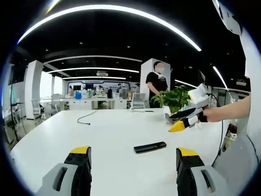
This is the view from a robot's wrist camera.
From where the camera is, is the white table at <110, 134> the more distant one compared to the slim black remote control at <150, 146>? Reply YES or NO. YES
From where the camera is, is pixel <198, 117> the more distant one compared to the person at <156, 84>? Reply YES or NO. NO
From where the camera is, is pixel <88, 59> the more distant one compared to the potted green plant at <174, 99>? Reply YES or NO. YES
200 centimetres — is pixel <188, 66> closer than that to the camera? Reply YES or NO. NO
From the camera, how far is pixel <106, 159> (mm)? 254 millimetres
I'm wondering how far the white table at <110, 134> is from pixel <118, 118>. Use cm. 31.7 centimetres
